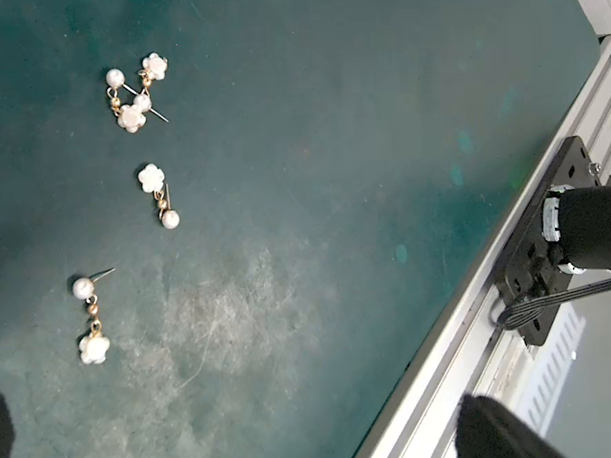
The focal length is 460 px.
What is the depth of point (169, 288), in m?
0.210
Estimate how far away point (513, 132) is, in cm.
40.3
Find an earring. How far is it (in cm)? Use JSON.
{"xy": [153, 176], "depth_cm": 21.2}
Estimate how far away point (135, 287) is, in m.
0.202
